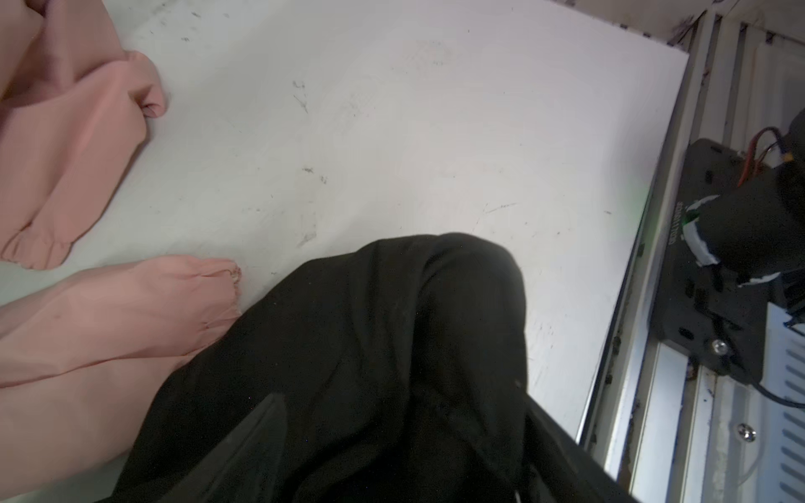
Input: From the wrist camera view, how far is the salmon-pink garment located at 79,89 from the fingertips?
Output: 32.5 centimetres
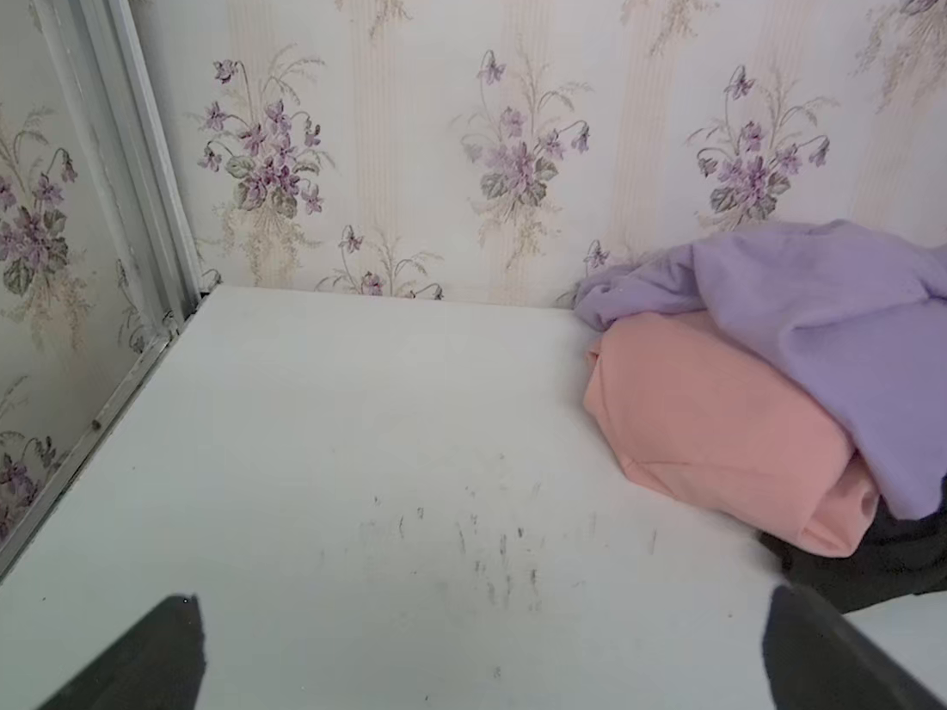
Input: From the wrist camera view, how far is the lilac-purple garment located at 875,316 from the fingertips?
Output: 36.1 centimetres
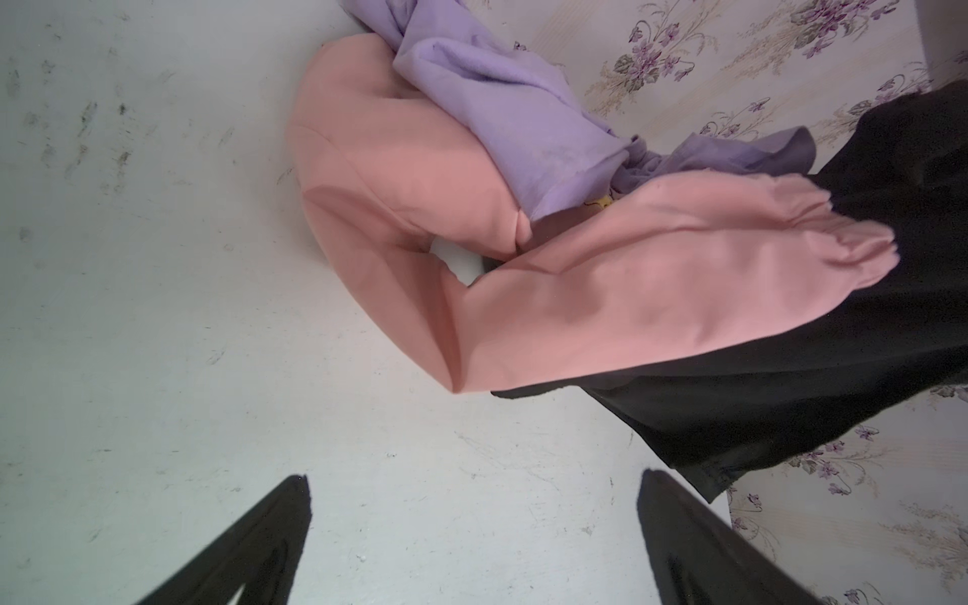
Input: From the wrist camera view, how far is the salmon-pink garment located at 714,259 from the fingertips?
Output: 14.3 centimetres
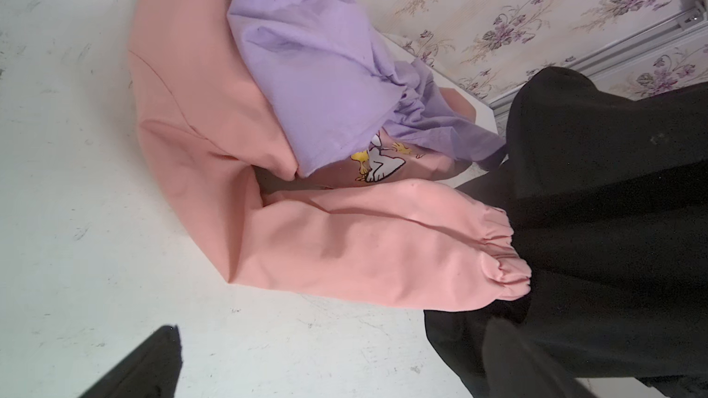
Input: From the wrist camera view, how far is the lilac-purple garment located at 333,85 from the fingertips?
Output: 21.0 centimetres
